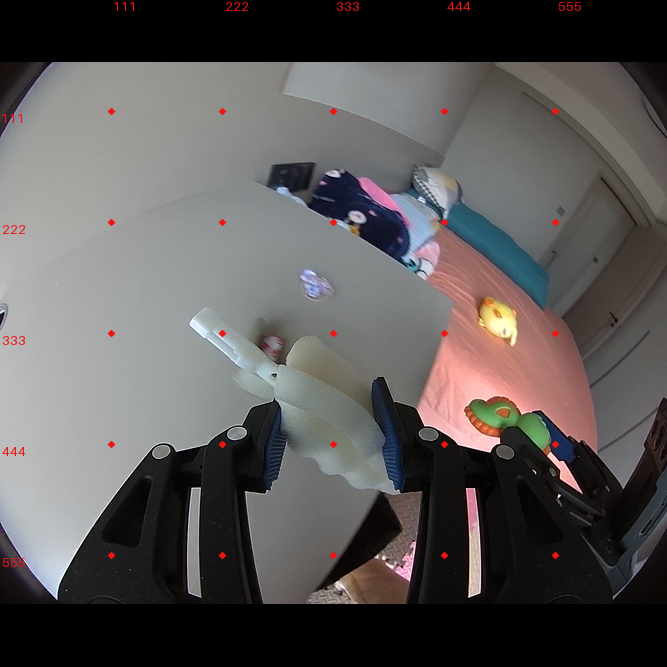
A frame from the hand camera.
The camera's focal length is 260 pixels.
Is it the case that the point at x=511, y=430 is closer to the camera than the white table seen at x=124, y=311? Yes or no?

yes

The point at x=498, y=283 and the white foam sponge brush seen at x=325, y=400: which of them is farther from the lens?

the point at x=498, y=283

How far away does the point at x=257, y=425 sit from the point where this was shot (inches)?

about 3.3 inches

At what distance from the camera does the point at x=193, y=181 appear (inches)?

about 14.0 inches

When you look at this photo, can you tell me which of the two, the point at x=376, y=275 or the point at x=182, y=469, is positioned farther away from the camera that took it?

the point at x=376, y=275

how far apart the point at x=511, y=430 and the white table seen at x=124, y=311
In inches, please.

about 13.9 inches

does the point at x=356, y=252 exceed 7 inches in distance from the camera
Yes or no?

yes

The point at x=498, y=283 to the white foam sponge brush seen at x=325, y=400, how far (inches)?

about 66.1 inches

